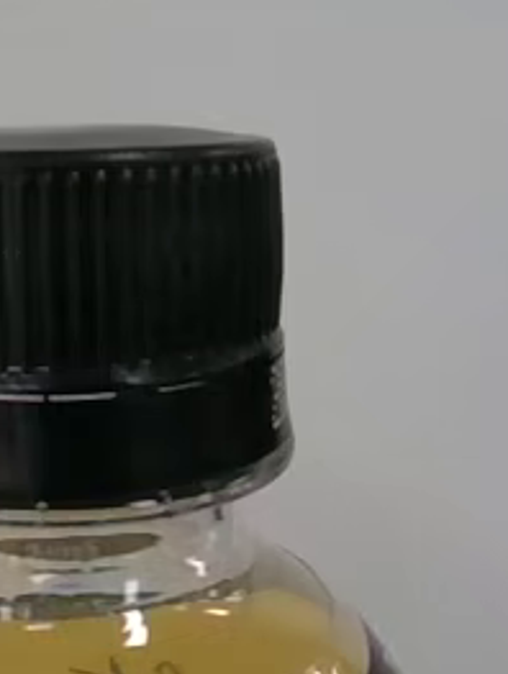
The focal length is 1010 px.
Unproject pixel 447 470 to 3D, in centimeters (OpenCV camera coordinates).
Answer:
(5.8, 4.1, 31.2)

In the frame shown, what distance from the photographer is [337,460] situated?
298 millimetres

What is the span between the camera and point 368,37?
28.3 cm

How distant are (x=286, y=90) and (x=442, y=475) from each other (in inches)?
4.71

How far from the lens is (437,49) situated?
289mm

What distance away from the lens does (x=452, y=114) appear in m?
0.29

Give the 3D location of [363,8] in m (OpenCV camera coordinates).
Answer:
(0.026, -0.081, 0.281)

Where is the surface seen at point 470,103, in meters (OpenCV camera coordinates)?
(0.057, -0.061, 0.296)

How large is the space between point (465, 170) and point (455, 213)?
0.01 m

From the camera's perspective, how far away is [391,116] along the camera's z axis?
0.29 meters

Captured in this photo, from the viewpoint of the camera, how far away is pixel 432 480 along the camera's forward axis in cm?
31.0

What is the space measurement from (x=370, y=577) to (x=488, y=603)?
0.149ft

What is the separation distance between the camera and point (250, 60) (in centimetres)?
27.4

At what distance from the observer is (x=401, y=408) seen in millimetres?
302

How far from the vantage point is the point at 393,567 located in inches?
12.23
